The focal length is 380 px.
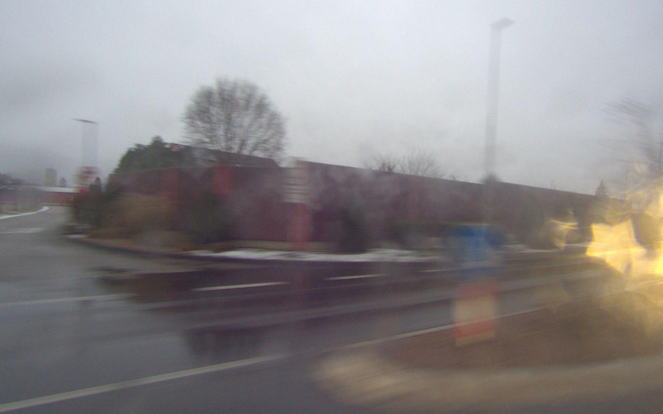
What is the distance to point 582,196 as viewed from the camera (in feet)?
95.4

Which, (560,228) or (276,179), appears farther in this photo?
(560,228)

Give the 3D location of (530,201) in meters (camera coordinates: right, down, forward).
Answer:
(10.16, -0.26, 19.53)

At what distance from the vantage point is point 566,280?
487cm

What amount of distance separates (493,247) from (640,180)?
5.04 metres

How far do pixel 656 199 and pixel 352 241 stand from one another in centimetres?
801

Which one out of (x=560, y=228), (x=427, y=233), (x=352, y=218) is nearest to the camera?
(x=352, y=218)

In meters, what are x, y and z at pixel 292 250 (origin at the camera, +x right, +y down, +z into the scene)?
(-1.26, 1.35, 12.14)

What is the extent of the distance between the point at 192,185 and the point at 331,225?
5.66 m

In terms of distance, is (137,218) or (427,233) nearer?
(137,218)

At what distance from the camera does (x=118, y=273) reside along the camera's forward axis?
14.4 meters

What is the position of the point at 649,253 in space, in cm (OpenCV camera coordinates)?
(590, 83, 708)

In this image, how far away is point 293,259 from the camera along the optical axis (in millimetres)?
10816

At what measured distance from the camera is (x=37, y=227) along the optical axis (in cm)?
2434

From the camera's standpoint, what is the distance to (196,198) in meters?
12.6

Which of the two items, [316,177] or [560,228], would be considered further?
[560,228]

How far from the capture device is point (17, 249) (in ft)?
38.0

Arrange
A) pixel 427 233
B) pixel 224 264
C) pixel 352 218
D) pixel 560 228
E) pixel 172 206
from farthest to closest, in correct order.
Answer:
pixel 560 228 → pixel 427 233 → pixel 172 206 → pixel 352 218 → pixel 224 264

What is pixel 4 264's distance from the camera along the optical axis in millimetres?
8835

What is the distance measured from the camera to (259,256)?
11.1 meters

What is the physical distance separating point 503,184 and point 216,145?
28.2 metres

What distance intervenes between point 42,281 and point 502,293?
807cm

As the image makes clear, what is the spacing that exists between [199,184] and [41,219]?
1786cm
